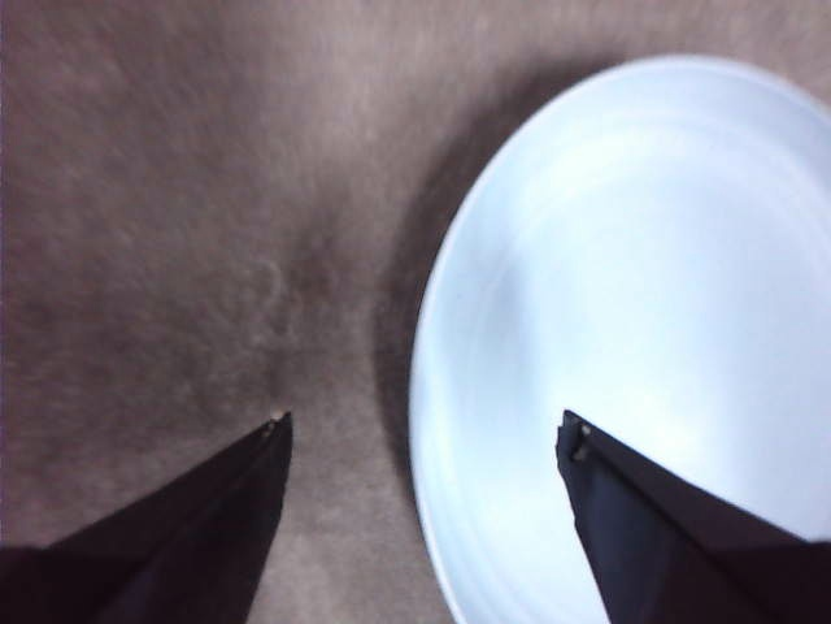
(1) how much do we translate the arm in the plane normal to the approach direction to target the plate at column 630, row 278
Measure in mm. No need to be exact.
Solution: right 64 millimetres, up 17 millimetres
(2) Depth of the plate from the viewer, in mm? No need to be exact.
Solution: 184 millimetres
